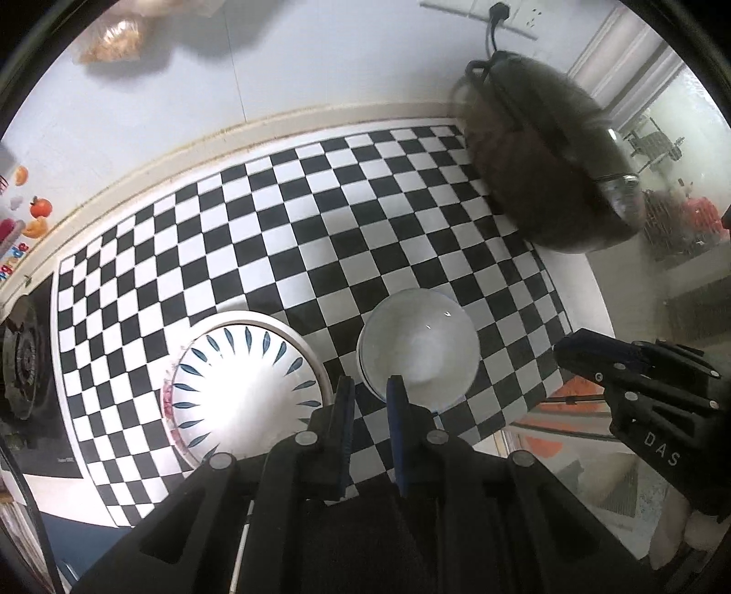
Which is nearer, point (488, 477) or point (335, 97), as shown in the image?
point (488, 477)

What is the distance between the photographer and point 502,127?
286 millimetres

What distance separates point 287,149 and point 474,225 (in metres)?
0.33

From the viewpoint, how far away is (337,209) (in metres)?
0.37

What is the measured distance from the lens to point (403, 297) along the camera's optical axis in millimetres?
262

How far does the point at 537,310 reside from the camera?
37.9 cm

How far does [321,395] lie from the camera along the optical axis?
27.5cm

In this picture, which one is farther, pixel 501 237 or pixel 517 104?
pixel 501 237

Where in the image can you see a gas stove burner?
(23,361)

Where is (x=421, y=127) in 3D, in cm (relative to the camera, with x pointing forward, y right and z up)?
(44.4, 10.1, 35.2)

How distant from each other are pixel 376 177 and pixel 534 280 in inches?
11.84

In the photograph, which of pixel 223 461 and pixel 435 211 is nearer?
pixel 223 461

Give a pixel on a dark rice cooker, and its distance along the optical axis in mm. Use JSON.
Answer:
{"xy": [548, 160], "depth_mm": 248}

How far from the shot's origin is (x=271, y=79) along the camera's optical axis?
0.29 m

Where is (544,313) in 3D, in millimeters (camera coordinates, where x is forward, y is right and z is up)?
(380, 280, -4)

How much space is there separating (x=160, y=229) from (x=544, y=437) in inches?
49.80

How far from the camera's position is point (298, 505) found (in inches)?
2.08

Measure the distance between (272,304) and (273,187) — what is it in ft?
0.59

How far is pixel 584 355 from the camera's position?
142mm
